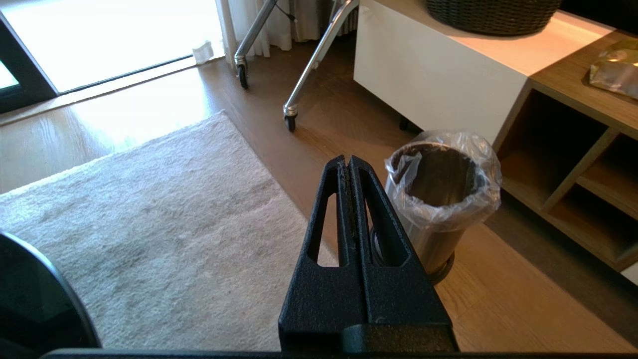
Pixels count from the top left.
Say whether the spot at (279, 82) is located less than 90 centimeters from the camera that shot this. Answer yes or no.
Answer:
No
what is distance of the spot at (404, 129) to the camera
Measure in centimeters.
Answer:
123.8 centimeters
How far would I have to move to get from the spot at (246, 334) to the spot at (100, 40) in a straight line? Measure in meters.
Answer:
1.517 meters
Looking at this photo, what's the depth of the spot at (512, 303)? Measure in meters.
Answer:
0.797 meters
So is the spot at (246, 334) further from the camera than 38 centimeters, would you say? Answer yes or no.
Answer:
Yes
